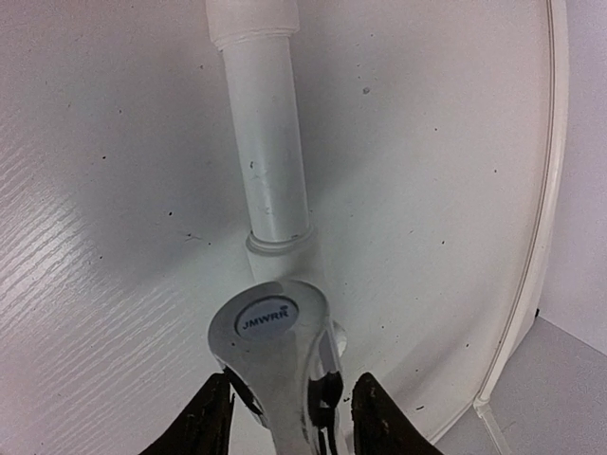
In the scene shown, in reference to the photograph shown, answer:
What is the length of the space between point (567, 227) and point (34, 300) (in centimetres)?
77.2

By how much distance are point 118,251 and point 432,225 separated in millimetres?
216

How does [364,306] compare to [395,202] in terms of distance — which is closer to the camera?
[395,202]

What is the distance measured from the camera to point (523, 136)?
11.32 inches

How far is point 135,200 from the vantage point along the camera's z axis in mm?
123

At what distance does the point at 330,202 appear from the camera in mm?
176

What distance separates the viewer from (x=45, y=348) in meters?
0.117

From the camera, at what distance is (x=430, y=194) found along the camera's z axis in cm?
22.3

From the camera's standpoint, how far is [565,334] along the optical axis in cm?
63.2

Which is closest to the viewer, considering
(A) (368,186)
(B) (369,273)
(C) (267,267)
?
(C) (267,267)

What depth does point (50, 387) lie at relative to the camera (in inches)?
4.83

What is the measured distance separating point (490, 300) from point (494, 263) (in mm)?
73

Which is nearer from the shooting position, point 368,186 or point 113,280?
point 113,280

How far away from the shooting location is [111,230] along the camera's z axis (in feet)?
0.399

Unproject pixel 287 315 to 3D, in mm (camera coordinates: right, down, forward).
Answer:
(-3, 31, 103)

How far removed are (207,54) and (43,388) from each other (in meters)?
0.187

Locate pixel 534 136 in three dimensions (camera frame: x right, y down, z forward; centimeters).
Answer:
(28.8, -10.2, 30.7)
